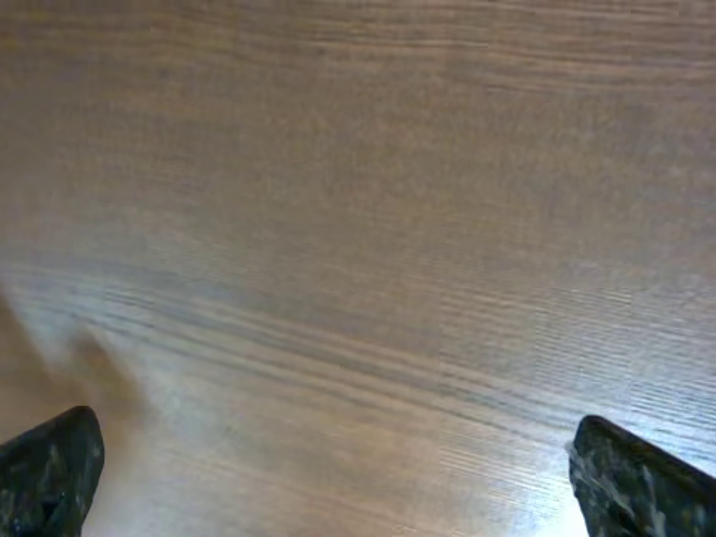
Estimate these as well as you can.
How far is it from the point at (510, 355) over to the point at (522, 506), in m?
about 0.085 m
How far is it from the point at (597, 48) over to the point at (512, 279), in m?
about 0.108 m
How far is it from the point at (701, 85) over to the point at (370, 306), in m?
about 0.175 m
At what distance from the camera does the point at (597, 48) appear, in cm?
about 21.1 cm
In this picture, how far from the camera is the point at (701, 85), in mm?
about 206 mm
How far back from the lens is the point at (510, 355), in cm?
about 24.5 cm
